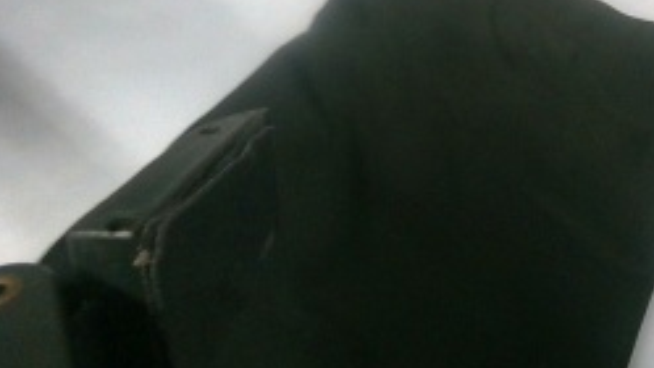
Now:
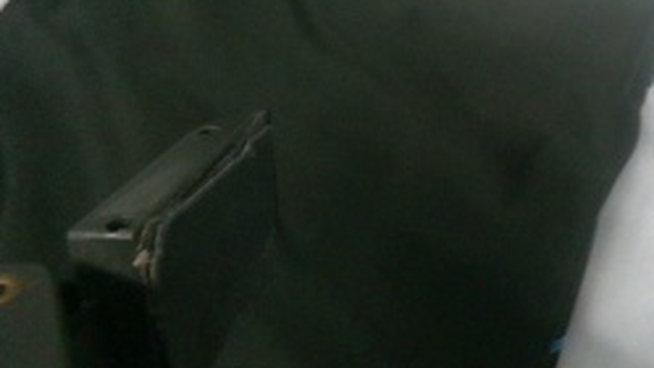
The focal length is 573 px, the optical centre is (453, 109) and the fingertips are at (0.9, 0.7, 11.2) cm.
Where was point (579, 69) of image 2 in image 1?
out of view
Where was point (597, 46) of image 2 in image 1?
out of view
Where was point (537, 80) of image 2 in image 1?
[653, 102]
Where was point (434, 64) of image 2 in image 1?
[591, 89]
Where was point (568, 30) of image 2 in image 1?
out of view
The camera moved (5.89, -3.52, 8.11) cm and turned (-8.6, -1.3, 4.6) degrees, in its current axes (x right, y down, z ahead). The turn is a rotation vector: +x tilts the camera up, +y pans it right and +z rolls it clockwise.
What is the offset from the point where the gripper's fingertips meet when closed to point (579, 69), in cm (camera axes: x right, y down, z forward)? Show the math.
Match in image 1: out of view, so can't triangulate
Depth ≈ 12.9 cm
Right of the camera = (x - centre x) · depth / focal length = (579 - 453) · 12.9 / 573 = 2.8 cm
Down from the camera = (y - centre y) · depth / focal length = (69 - 109) · 12.9 / 573 = -0.9 cm
From the fingertips = (right, down, depth) - fingertips = (2.8, -0.9, 12.9) - (0.9, 0.7, 11.2) = (1.9, -1.6, 1.7) cm
Between the fingers? no
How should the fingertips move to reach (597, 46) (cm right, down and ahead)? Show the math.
Match in image 1: out of view, so can't triangulate
Depth ≈ 13.1 cm
Right of the camera = (x - centre x) · depth / focal length = (597 - 453) · 13.1 / 573 = 3.3 cm
Down from the camera = (y - centre y) · depth / focal length = (46 - 109) · 13.1 / 573 = -1.4 cm
From the fingertips = (right, down, depth) - fingertips = (3.3, -1.4, 13.1) - (0.9, 0.7, 11.2) = (2.4, -2.1, 1.9) cm
Between the fingers? no
